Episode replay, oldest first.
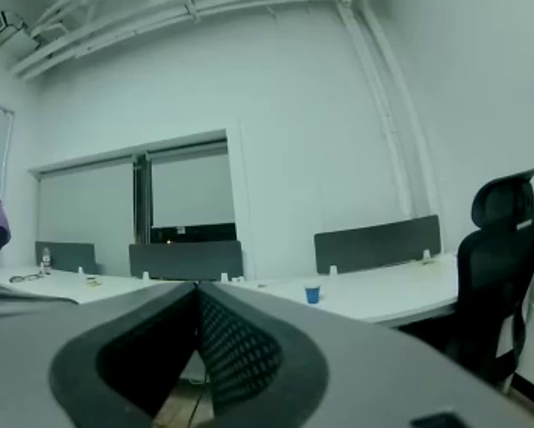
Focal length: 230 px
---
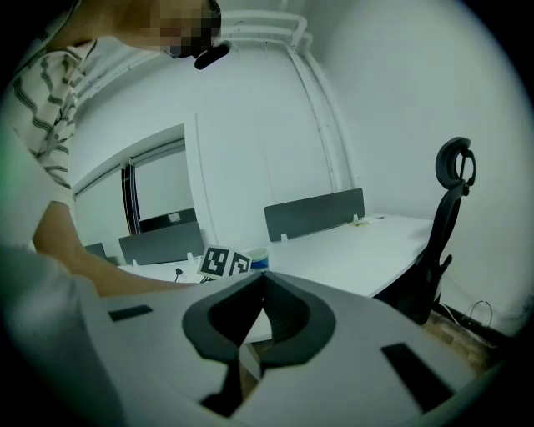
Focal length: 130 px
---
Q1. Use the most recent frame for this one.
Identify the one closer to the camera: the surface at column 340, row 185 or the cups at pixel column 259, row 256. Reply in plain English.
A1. From the camera's viewpoint, the closer of the surface at column 340, row 185 and the cups at pixel column 259, row 256 is the cups at pixel column 259, row 256.

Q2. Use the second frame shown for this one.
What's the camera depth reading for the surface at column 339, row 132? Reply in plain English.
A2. Seen from the camera, the surface at column 339, row 132 lies at a depth of 0.92 m.

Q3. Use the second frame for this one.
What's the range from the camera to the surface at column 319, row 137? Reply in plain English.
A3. From where the picture was taken, the surface at column 319, row 137 is about 0.94 m away.

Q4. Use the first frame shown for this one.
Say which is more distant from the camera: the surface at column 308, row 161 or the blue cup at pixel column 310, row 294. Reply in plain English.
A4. When the surface at column 308, row 161 and the blue cup at pixel column 310, row 294 are compared by camera distance, the farther is the surface at column 308, row 161.

